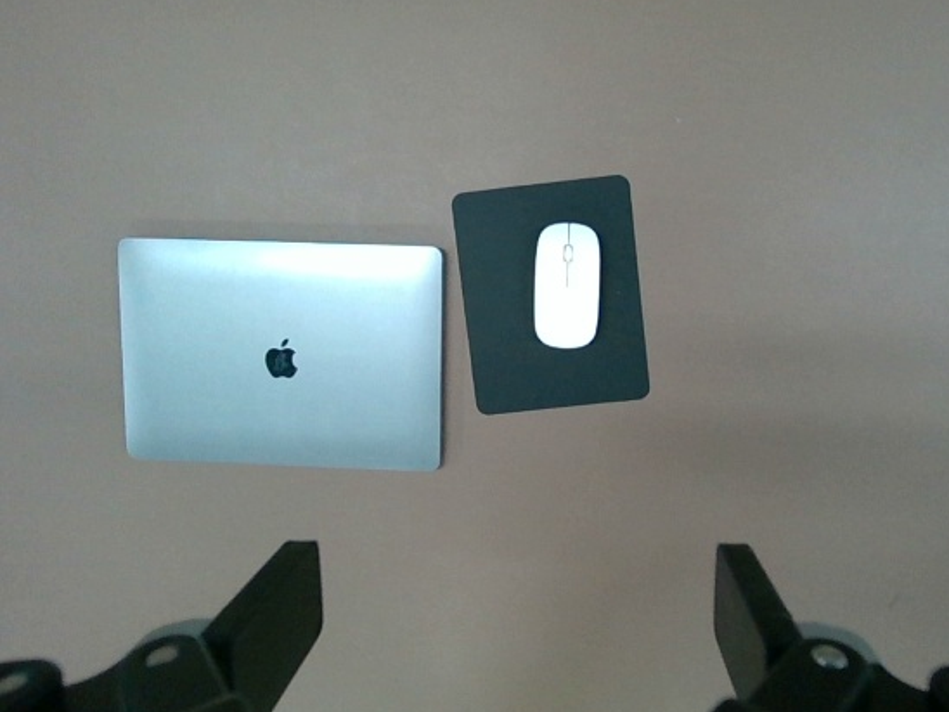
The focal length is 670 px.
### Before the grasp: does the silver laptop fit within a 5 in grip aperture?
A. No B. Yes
A.

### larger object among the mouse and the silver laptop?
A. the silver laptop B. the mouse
A.

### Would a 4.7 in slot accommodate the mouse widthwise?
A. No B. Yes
B.

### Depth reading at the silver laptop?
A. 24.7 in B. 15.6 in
A.

